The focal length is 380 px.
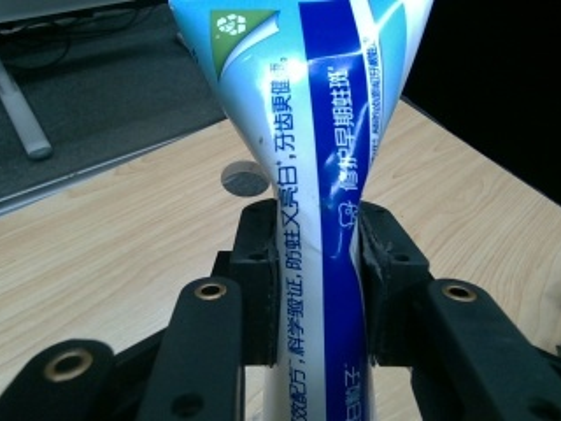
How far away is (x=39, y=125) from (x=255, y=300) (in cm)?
140.1

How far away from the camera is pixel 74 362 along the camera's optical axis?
6.0 centimetres

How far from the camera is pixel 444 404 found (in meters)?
0.065

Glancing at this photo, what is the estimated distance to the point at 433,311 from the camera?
0.225 ft

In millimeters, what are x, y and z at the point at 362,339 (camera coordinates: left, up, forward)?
(-18, -28, 84)

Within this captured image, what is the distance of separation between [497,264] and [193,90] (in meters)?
1.330

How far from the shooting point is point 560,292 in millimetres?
337

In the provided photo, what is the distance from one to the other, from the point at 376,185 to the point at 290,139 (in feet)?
1.067

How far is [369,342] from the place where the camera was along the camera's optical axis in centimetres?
8.4

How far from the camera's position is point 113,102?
136.0 cm

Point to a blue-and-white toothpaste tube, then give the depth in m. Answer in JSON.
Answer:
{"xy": [316, 176], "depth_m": 0.082}

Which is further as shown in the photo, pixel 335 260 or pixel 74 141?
pixel 74 141

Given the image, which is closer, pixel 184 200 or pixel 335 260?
pixel 335 260

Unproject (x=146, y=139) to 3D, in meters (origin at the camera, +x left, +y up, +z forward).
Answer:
(0.451, 0.239, 1.272)

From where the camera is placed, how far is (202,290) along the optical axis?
7.4cm

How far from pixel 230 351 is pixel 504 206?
1.357 ft

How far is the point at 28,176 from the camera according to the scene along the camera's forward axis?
1124mm

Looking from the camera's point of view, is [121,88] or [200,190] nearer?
[200,190]
